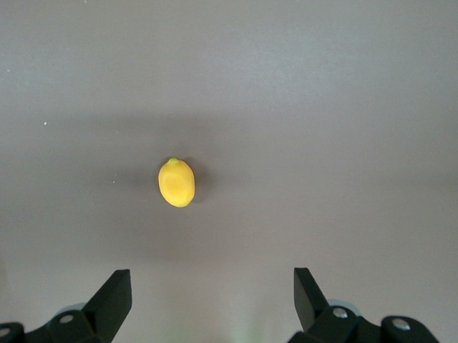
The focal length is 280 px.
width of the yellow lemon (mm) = 60
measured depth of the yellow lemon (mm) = 475
